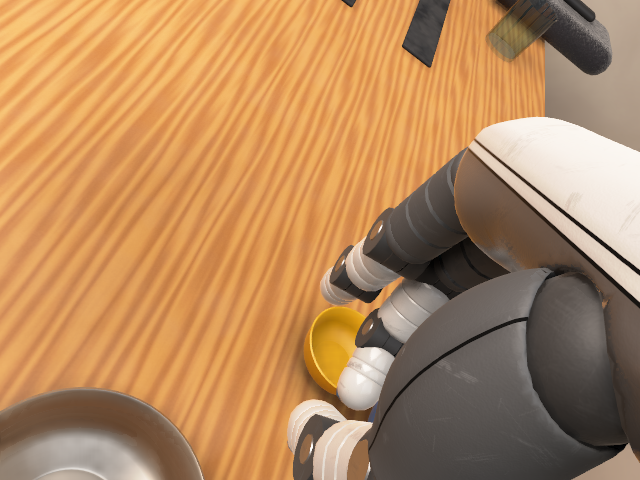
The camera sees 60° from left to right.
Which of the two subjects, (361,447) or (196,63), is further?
(196,63)

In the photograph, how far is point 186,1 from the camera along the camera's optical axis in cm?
74.0

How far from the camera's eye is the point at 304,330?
22.33 inches

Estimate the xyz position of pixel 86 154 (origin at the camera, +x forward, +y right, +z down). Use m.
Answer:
(0.540, -0.228, -0.083)

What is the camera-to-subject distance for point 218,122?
655mm

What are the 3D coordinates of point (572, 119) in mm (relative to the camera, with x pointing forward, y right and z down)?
(1951, 891, -425)

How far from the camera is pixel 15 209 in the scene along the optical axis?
1.559ft

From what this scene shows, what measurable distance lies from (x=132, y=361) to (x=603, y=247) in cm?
43.0

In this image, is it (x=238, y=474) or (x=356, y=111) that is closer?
(x=238, y=474)

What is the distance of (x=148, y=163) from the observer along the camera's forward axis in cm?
57.2

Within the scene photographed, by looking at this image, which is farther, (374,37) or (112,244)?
(374,37)

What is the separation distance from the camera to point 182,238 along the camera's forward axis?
0.548 meters

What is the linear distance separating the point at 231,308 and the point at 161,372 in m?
0.095

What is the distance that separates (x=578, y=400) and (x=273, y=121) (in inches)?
25.54

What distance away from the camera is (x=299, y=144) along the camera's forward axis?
2.333 feet

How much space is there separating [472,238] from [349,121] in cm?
66.2

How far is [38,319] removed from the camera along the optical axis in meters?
0.440

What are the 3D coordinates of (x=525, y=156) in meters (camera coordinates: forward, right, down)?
(0.133, 0.049, -0.020)

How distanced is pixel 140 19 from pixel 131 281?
35.9 centimetres

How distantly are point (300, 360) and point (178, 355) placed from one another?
0.123 m

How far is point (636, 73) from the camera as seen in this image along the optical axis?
178.5cm

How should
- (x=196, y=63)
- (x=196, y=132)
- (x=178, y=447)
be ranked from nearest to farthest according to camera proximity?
1. (x=178, y=447)
2. (x=196, y=132)
3. (x=196, y=63)

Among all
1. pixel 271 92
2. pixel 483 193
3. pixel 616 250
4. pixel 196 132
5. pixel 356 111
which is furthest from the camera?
pixel 356 111
